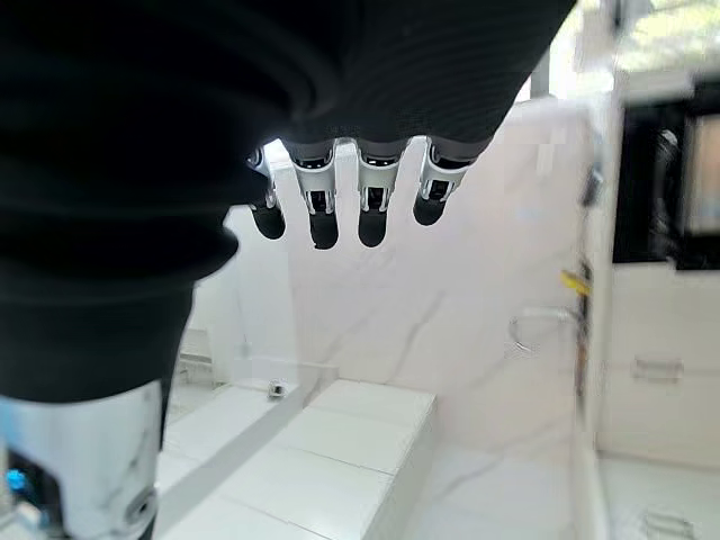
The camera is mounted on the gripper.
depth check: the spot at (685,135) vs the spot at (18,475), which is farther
spot at (685,135)
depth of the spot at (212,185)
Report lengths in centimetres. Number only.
5.8
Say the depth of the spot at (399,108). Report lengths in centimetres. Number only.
7.7
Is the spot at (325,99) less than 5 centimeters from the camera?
No.
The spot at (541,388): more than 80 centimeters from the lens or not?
Yes.
